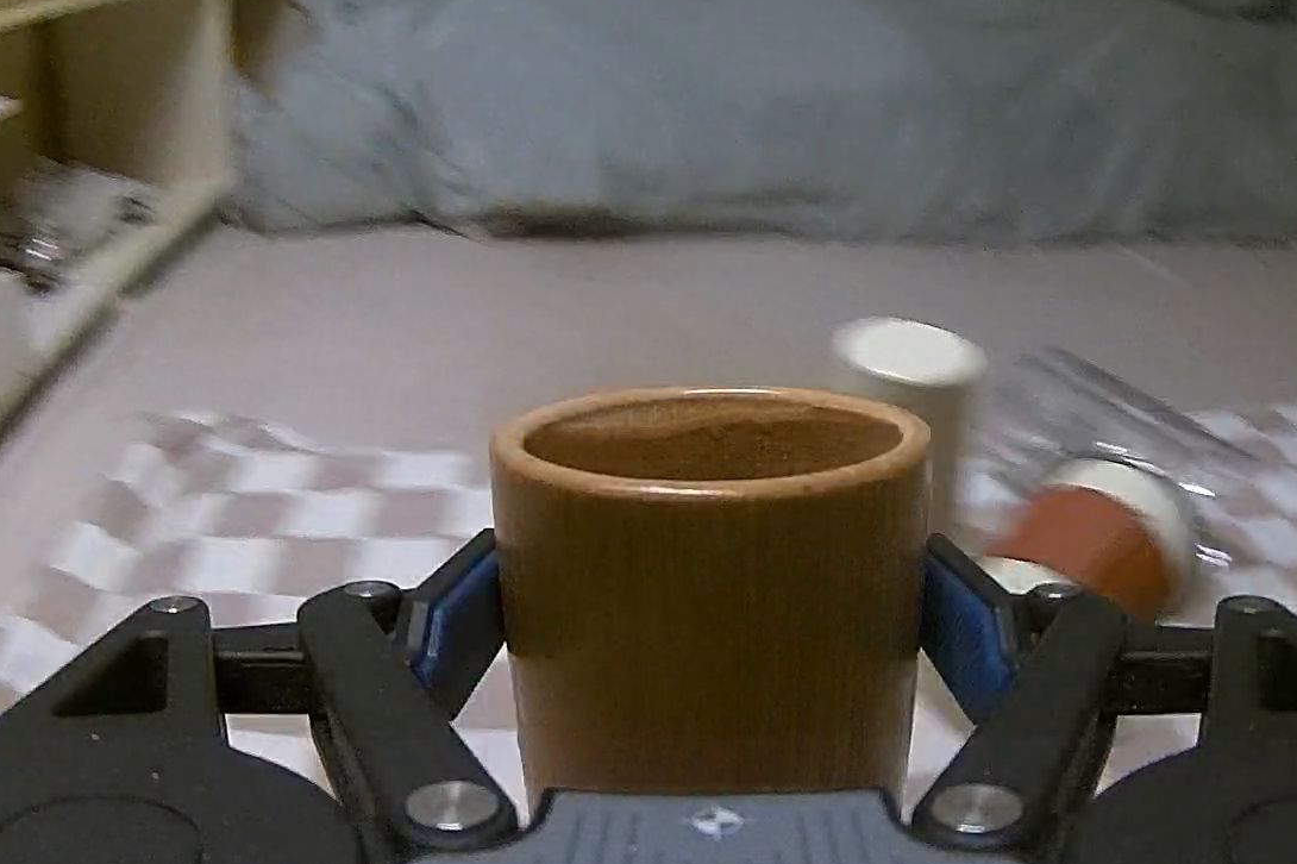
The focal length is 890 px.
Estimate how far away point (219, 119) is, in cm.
89.8
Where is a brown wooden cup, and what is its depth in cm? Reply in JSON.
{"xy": [712, 580], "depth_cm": 10.0}
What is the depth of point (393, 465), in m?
0.41
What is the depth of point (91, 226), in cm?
68.6
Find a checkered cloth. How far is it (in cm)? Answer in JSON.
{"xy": [218, 544], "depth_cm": 34.5}
